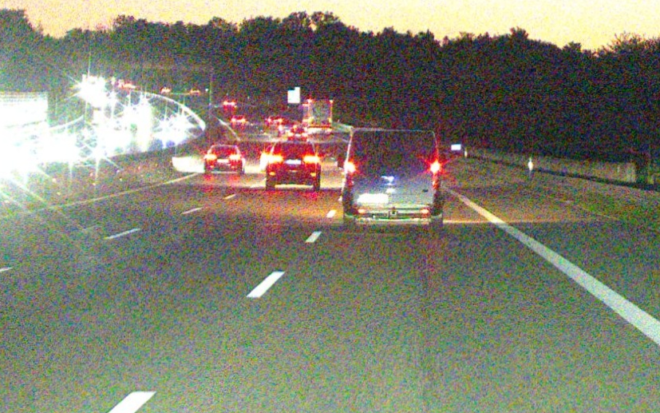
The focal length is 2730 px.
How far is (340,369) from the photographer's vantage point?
1943cm

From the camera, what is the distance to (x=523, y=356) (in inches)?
819

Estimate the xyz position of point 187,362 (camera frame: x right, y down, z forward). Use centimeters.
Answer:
(-104, 112, 1993)

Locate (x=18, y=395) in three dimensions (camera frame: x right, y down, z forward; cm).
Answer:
(-195, 117, 1728)

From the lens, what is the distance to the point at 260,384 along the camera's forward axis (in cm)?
1822

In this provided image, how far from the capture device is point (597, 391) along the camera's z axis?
17.9m

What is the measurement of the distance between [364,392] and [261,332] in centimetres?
562

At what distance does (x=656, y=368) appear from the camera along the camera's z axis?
65.6 ft

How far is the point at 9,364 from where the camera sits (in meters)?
19.5

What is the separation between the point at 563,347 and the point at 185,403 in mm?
5934

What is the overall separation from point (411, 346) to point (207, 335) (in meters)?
1.93

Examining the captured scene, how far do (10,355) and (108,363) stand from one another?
1.02m

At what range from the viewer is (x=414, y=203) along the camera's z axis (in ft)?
168

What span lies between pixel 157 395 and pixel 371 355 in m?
3.99

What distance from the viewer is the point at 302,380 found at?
18.5 metres

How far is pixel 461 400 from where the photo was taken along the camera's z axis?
55.8 feet

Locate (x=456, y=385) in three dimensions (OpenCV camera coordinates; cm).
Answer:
(84, 119, 1830)
